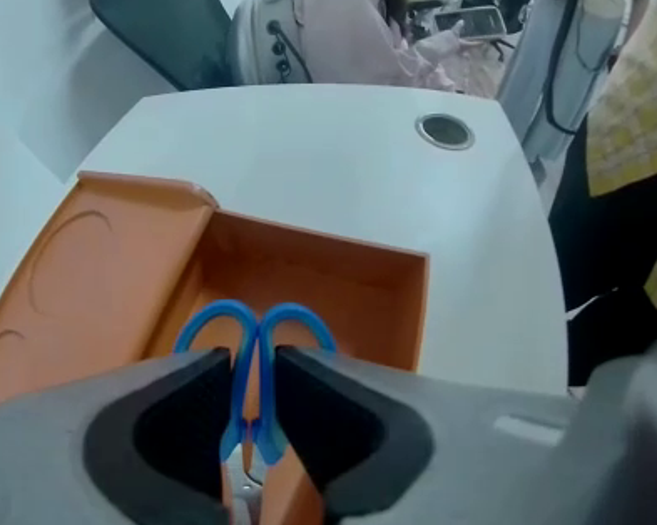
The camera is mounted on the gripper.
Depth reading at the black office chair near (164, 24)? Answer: It's 319 mm away.
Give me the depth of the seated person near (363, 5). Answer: Estimated at 373 mm.
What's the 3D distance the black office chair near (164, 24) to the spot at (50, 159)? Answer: About 392 mm.
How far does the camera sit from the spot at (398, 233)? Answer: 214 mm, roughly.
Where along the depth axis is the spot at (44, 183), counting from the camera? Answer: Estimated at 203 mm.
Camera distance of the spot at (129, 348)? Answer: I'd say 109 mm.
